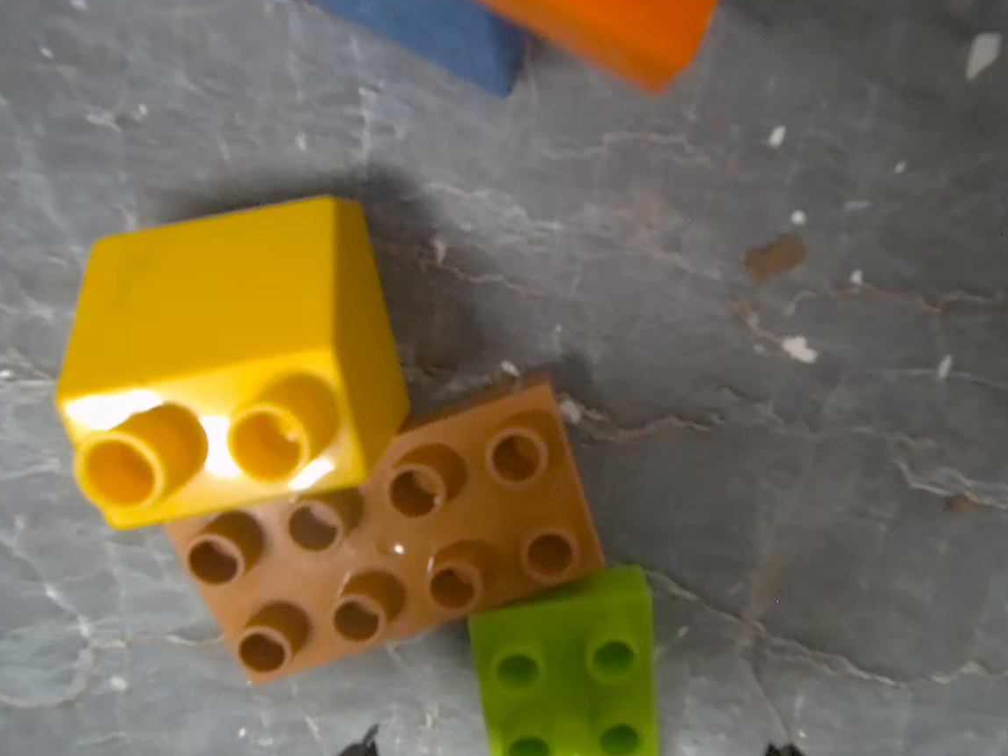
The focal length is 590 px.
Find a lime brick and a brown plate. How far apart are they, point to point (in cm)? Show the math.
Lime brick: at (576, 728), depth ≈ 10.5 cm
Brown plate: at (389, 539), depth ≈ 9.2 cm
Difference across the image ≈ 4.4 cm
Depth difference = 10.5 - 9.2 = 1.3 cm
Straight-line distance = √(difference across the image² + depth difference²) = √(4.4² + 1.3²) = 4.6 cm
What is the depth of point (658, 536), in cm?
10.9
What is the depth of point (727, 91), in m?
0.09
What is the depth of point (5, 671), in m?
0.11
